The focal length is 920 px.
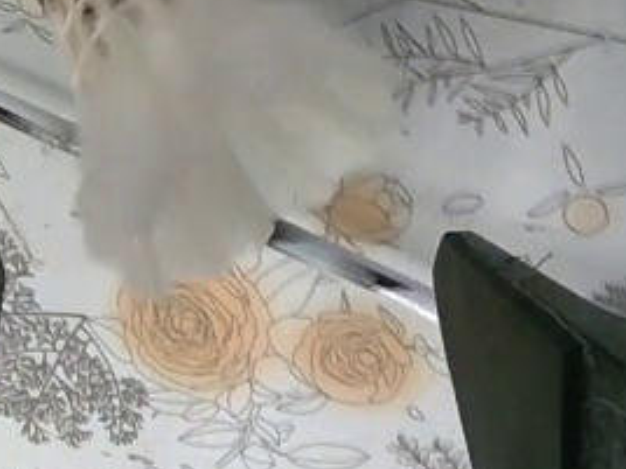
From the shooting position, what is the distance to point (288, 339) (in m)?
0.230

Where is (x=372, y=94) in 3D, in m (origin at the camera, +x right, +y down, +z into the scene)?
(0.013, -0.031, 0.199)

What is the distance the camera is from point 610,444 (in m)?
0.089

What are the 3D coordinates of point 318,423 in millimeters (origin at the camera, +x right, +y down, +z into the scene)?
(1, 47, 238)

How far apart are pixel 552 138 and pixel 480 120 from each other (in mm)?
15

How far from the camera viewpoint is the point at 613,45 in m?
0.186

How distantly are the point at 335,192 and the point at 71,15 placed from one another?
2.81 inches

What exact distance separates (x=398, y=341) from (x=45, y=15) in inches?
4.47

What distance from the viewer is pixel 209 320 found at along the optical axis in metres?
0.232

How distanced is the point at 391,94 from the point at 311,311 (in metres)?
0.058

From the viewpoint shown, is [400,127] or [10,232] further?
[10,232]

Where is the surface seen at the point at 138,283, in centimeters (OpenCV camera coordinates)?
(-4.3, 1.2, 22.4)

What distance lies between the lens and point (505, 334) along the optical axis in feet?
0.390

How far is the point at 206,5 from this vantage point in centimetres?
17.1

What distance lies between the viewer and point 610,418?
8.9 cm

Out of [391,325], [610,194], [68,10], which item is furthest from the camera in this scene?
[391,325]

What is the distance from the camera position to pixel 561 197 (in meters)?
0.202

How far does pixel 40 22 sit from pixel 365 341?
108 mm

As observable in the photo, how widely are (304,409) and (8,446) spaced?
9.1 cm

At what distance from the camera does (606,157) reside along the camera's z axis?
0.644ft

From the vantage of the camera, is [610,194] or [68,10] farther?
[610,194]

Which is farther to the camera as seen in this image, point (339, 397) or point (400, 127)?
point (339, 397)

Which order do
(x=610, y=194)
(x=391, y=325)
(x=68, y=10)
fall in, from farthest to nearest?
1. (x=391, y=325)
2. (x=610, y=194)
3. (x=68, y=10)
